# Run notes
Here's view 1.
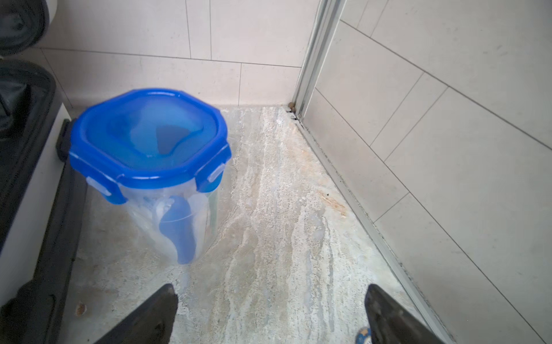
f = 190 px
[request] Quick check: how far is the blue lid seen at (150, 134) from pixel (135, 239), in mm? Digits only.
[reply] 144
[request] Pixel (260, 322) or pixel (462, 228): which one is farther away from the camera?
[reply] pixel (462, 228)
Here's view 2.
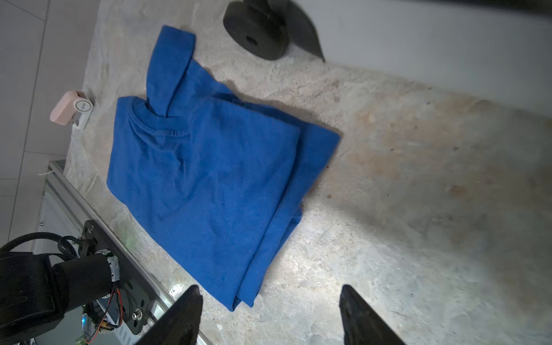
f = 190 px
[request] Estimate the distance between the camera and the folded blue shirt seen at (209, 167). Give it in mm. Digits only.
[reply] 211
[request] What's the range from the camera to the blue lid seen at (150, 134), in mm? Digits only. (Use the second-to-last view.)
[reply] 133
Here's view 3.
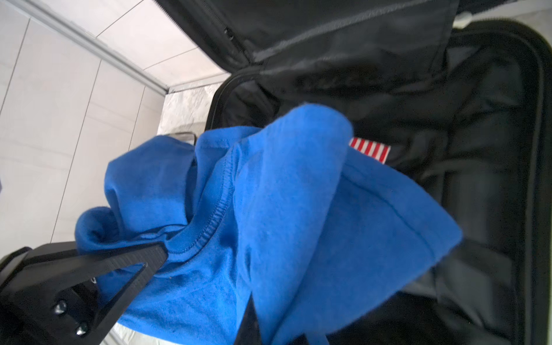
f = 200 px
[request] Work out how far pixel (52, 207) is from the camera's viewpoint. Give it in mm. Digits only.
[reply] 492
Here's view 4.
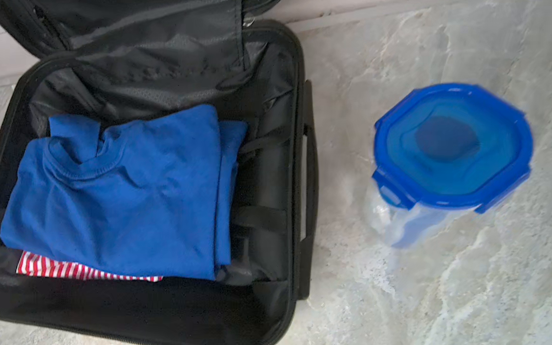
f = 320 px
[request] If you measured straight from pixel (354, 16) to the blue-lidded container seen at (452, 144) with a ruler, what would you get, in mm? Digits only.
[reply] 297
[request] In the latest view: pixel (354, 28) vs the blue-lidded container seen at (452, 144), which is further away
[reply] pixel (354, 28)
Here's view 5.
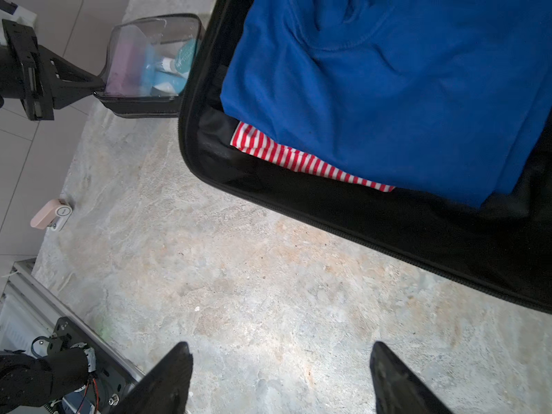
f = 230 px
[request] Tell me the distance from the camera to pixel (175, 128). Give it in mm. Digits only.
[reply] 419
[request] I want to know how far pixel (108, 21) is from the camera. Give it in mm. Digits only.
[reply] 564
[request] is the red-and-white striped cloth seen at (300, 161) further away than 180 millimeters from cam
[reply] Yes.
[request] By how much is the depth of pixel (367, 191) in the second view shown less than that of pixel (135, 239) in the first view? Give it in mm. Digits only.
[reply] 57
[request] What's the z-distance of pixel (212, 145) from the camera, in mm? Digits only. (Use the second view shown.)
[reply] 204
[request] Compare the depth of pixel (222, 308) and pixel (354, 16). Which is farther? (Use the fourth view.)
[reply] pixel (354, 16)
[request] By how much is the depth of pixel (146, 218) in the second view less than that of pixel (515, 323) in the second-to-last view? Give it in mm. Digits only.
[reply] 83
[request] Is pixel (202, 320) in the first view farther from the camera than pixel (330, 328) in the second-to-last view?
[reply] No.
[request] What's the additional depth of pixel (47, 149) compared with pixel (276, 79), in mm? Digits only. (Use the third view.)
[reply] 169
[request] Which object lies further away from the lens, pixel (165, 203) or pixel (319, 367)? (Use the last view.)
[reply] pixel (165, 203)
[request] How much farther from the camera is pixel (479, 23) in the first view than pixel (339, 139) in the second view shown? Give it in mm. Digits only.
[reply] 28
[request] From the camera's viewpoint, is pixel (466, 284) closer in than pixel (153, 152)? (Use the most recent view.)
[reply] Yes.
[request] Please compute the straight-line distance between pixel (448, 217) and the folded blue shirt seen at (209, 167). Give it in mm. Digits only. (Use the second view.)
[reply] 211
